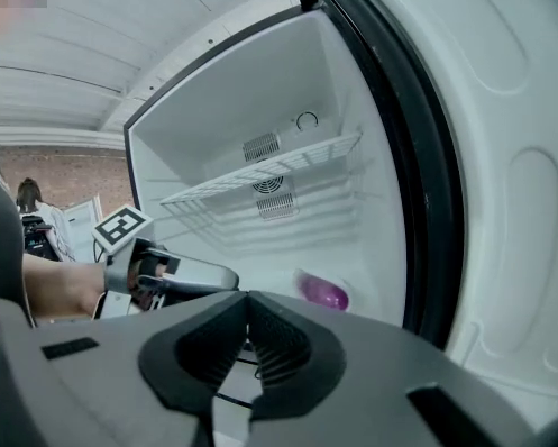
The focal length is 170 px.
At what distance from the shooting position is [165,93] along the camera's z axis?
190mm

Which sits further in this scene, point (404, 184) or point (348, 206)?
point (348, 206)

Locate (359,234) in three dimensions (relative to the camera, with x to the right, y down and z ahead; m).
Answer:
(0.173, 0.024, 0.354)

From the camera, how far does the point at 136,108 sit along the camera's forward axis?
5.446ft

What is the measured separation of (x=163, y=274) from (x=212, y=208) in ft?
1.001

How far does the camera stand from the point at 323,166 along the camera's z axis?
35.7 cm

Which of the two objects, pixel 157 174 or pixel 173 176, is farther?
pixel 173 176

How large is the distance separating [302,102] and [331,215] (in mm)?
249

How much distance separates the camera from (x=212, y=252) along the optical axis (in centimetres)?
41.7

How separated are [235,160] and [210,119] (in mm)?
130

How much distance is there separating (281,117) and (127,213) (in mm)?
353

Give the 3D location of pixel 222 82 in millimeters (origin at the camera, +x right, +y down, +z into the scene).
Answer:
(-80, -220, 205)

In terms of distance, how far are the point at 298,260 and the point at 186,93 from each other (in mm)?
414

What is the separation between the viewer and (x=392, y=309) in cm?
19.7

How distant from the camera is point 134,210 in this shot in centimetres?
17.6

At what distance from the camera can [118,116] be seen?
1457 millimetres

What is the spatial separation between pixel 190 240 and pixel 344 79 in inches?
15.86

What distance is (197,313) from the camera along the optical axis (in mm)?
73

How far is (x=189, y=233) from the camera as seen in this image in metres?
0.353

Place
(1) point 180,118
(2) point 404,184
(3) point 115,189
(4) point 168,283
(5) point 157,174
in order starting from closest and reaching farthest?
(2) point 404,184
(4) point 168,283
(1) point 180,118
(5) point 157,174
(3) point 115,189

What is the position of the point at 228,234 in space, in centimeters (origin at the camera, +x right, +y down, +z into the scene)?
(-13.9, 3.1, 45.5)

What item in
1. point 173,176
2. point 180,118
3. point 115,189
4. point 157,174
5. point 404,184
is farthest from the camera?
point 115,189

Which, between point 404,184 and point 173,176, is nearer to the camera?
point 404,184
